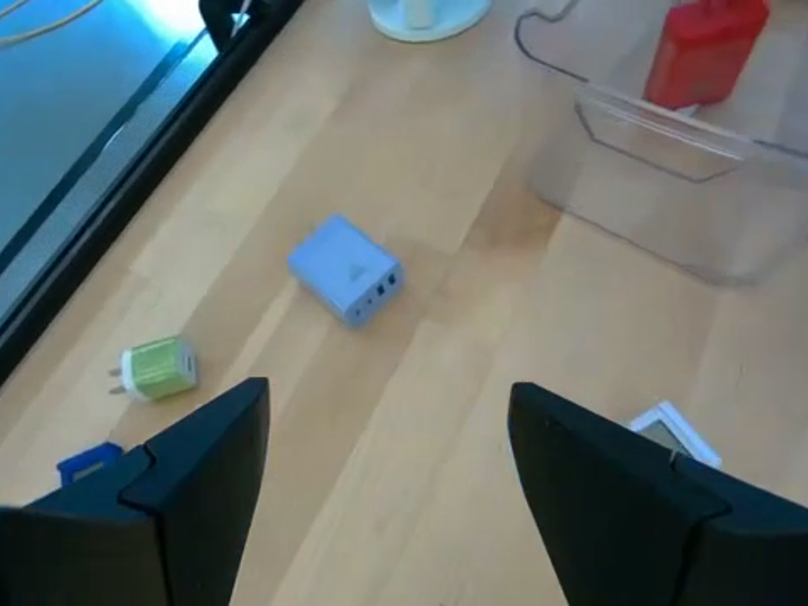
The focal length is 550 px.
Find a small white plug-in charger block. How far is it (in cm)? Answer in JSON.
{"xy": [340, 263], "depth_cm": 32.2}
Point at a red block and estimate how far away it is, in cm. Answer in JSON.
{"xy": [711, 31], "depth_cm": 30.2}
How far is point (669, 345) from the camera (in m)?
0.28
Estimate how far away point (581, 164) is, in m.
0.35
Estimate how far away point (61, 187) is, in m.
1.77
